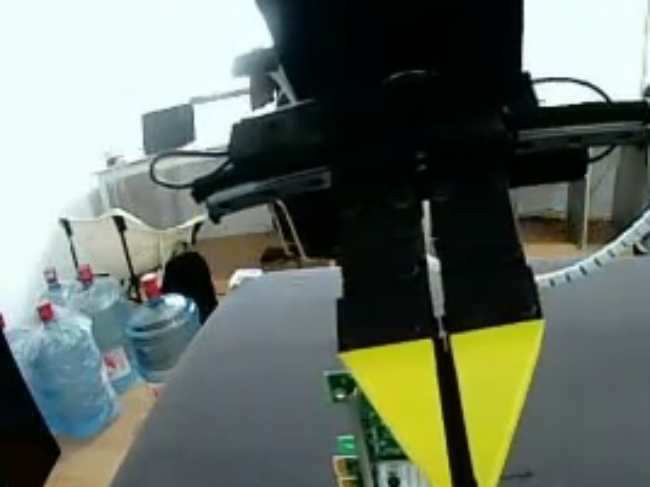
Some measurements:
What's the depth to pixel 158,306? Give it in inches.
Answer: Around 63.1 in.
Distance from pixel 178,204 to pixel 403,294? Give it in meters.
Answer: Around 3.455 m.
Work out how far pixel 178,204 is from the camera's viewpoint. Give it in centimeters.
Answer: Around 340.4 cm.
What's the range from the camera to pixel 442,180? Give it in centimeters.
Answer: Around 13.9 cm.
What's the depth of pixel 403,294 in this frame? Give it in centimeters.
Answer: Around 12.1 cm.
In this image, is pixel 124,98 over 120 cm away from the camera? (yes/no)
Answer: Yes.
